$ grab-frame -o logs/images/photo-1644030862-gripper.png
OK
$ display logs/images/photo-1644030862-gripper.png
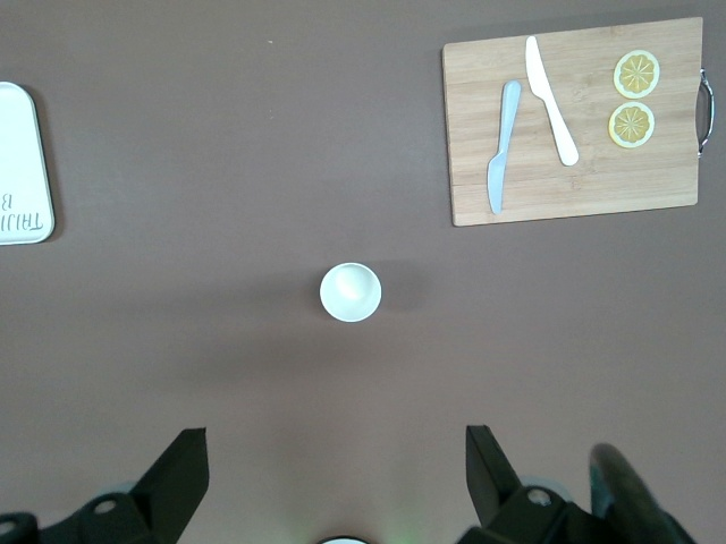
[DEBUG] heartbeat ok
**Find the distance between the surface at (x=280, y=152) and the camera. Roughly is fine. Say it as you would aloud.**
Sixty-one centimetres.

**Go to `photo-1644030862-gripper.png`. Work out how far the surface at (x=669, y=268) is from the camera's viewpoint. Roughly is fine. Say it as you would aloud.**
Sixty-two centimetres.

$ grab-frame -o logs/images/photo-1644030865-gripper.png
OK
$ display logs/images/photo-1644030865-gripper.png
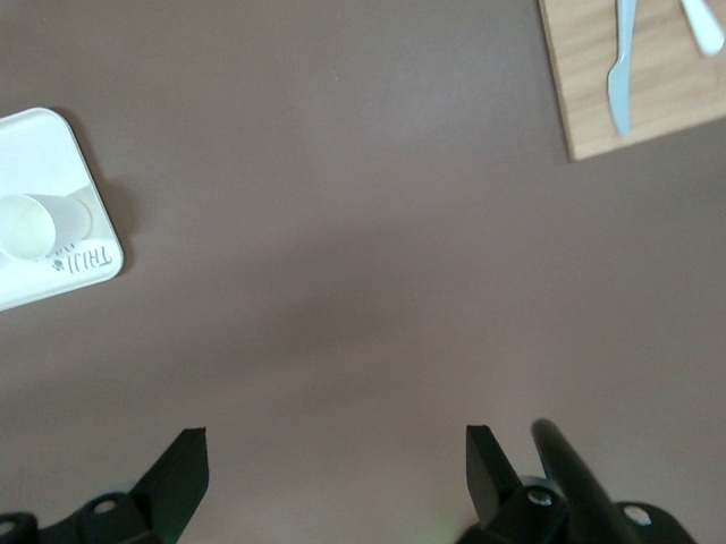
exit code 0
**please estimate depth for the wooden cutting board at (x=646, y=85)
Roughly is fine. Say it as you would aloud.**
Forty-eight centimetres.

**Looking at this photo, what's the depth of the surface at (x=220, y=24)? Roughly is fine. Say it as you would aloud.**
Fifty centimetres.

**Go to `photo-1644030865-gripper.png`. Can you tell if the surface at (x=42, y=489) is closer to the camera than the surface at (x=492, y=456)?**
No.

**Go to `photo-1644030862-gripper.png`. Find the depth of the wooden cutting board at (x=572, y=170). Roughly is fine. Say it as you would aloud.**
Fifty-nine centimetres.

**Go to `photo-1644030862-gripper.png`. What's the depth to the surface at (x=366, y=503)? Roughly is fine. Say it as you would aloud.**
Sixty-eight centimetres.

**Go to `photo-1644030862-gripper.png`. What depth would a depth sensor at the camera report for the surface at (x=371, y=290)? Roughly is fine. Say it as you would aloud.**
Sixty centimetres.

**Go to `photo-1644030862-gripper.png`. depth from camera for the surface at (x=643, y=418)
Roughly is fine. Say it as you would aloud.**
Sixty-five centimetres.

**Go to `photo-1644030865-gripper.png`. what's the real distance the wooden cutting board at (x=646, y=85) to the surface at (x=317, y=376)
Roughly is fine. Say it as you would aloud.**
Fifty-three centimetres.

